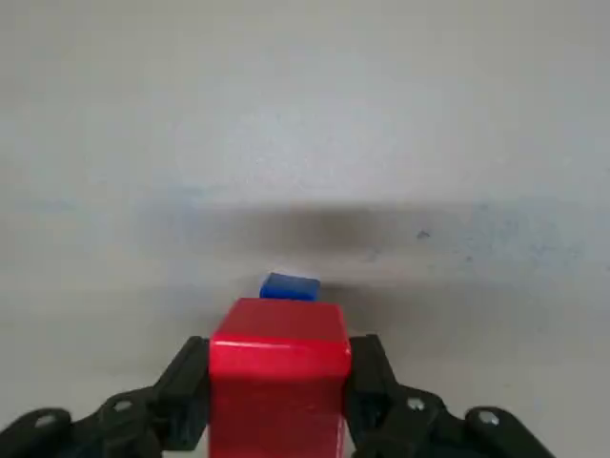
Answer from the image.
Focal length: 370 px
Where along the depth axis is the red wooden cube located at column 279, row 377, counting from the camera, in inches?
Somewhere near 4.7 in.

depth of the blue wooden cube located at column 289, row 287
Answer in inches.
Looks like 8.3 in.

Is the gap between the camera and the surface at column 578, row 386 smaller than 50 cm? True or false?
true

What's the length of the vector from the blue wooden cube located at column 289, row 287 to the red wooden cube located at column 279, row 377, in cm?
Around 9.2 cm.

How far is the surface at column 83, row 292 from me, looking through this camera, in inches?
9.4 in, roughly.

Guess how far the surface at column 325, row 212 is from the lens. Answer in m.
About 0.227 m from the camera.

